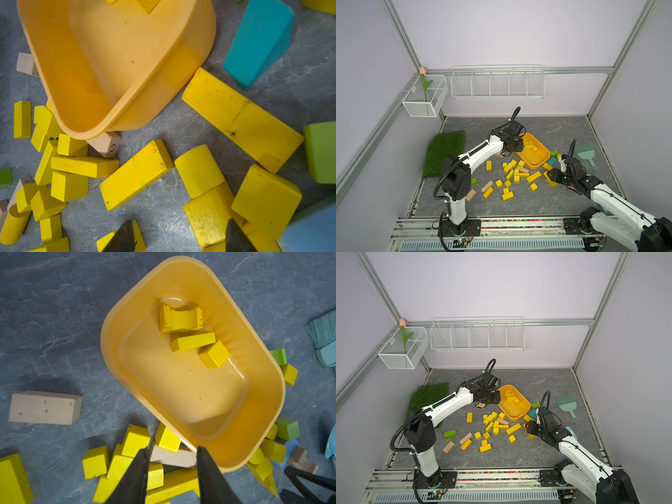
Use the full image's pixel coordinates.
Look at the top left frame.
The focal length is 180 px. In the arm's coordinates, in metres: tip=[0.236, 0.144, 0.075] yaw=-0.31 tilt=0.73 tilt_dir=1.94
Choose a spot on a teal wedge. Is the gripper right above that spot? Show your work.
Teal wedge: at (257, 35)
Spot straight below the gripper: (202, 211)
Error right in the image: about 0.038 m
Error up in the image: about 0.110 m
Image right, in the arm's axes = (cos(yaw), sin(yaw)) = (cos(-0.31), sin(-0.31)) = (0.952, -0.305)
Image up, in the arm's axes = (-sin(yaw), cos(yaw)) = (0.305, 0.952)
Move = error right * image right + error up * image up = 0.038 * (0.952, -0.305) + 0.110 * (0.305, 0.952) = (0.070, 0.093) m
Goal = tip + move = (0.236, 0.144) + (0.070, 0.093) = (0.306, 0.237) m
Distance to move = sqrt(0.070^2 + 0.093^2) = 0.116 m
Lined up (within 0.02 m)? 0.116 >= 0.02, so no
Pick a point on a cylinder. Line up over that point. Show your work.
Cylinder: at (199, 169)
Spot straight below the gripper: (202, 211)
Error right in the image: about -0.003 m
Error up in the image: about 0.027 m
Image right, in the arm's axes = (cos(yaw), sin(yaw)) = (cos(-0.31), sin(-0.31)) = (0.952, -0.305)
Image up, in the arm's axes = (-sin(yaw), cos(yaw)) = (0.305, 0.952)
Move = error right * image right + error up * image up = -0.003 * (0.952, -0.305) + 0.027 * (0.305, 0.952) = (0.005, 0.027) m
Goal = tip + move = (0.236, 0.144) + (0.005, 0.027) = (0.241, 0.171) m
Distance to move = sqrt(0.005^2 + 0.027^2) = 0.027 m
Lined up before the move (within 0.02 m)? 0.027 >= 0.02, so no
